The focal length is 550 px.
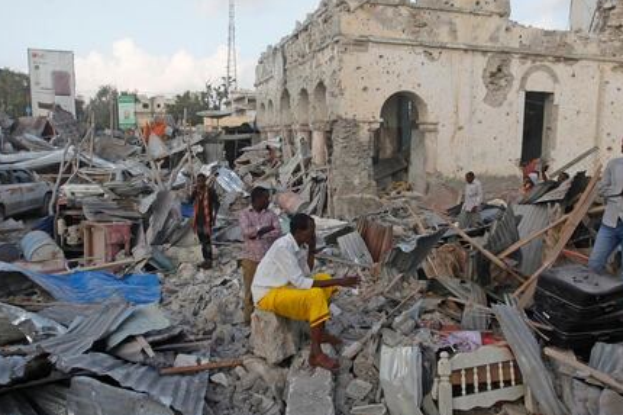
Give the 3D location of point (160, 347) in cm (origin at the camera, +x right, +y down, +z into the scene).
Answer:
(-138, 129, 506)

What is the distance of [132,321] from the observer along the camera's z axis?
4.99 m

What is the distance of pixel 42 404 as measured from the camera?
3.62 m

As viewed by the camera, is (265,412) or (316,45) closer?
(265,412)

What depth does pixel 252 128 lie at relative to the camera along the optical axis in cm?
2621

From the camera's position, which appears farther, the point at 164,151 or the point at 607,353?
the point at 164,151

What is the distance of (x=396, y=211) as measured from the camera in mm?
12952

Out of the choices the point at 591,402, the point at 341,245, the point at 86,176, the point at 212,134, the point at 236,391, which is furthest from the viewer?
the point at 212,134

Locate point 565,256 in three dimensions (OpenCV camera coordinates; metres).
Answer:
(2.99, 0.57, 6.30)

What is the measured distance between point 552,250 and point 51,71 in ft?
138

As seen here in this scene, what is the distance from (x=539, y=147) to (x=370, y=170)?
6561mm

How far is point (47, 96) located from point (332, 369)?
139 ft

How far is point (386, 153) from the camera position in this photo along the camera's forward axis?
1826cm

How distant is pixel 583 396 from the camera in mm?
3857

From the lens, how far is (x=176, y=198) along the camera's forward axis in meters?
10.4

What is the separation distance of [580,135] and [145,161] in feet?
45.1

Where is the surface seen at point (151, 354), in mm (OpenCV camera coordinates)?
(-1361, 1259, 4708)

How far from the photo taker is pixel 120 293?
24.0 ft

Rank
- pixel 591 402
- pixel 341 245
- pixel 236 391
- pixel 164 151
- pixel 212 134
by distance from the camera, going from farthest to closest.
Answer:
pixel 212 134
pixel 164 151
pixel 341 245
pixel 236 391
pixel 591 402

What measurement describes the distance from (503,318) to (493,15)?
11.3m

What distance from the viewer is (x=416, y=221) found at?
9.02 m

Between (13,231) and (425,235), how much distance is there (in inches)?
321

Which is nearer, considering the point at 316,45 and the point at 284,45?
the point at 316,45
